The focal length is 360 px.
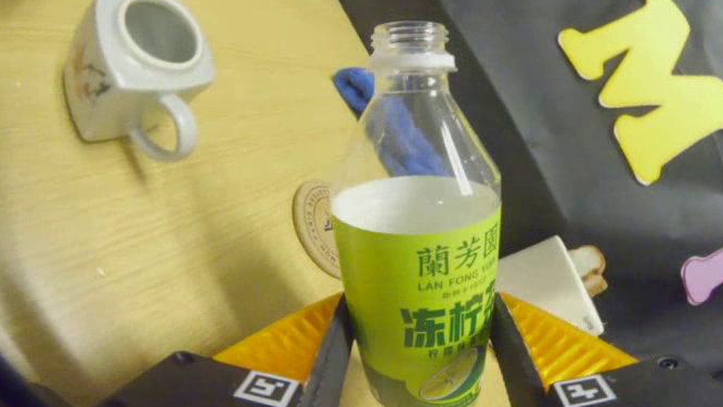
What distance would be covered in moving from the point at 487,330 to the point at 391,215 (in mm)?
72

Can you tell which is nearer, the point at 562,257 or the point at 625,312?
the point at 562,257

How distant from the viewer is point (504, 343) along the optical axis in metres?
0.112

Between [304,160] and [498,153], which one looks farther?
[498,153]

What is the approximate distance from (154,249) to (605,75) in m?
0.713

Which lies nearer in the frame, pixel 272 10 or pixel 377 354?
pixel 377 354

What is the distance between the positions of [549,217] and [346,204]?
0.578 meters

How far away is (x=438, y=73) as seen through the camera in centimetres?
10.4

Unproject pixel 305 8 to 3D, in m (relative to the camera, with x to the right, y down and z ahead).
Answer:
(-0.110, -0.358, 0.490)

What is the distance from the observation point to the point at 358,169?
109 mm

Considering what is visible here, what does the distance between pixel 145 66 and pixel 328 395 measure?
0.491 ft

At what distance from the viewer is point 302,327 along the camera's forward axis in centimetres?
12.3

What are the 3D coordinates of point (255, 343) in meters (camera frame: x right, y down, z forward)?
(-0.039, 0.056, 0.109)

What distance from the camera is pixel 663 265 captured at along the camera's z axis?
49.8 centimetres

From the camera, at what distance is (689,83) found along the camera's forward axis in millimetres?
415

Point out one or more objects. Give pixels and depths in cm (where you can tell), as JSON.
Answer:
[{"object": "water bottle", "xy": [414, 256]}, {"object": "teapot", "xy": [134, 62]}, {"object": "coaster", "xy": [315, 224], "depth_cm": 28.0}]

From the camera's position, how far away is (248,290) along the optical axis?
0.207 m

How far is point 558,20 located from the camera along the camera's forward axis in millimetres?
497
